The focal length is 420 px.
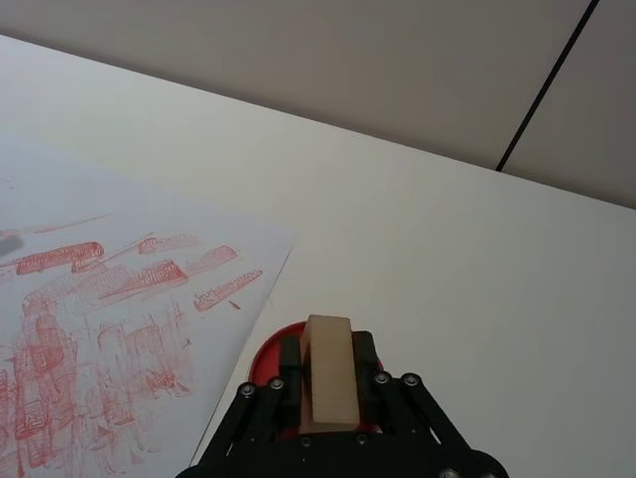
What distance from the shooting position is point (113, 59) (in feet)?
1.252

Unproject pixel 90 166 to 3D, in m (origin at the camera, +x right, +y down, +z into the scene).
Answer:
(-0.156, -0.049, 0.282)

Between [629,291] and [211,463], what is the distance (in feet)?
0.906

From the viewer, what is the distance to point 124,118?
0.318 metres

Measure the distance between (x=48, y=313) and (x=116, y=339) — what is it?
1.58 inches

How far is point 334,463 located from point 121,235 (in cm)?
20.1

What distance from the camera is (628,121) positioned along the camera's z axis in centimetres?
28.2

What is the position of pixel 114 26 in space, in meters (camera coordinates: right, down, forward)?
(-0.179, -0.186, 0.360)

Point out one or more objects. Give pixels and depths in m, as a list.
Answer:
- stamp [327, 372]: 0.155 m

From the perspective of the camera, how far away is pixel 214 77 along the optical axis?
36.3 centimetres

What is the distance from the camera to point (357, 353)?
0.159 meters

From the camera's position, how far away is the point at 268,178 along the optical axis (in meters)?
0.294

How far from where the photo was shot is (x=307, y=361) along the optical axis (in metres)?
0.162

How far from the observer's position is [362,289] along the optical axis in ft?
0.802

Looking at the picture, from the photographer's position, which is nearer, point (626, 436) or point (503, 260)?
point (626, 436)

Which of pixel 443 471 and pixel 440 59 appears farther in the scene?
pixel 440 59

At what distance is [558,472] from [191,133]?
31.1 centimetres

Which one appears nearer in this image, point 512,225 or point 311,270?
point 311,270
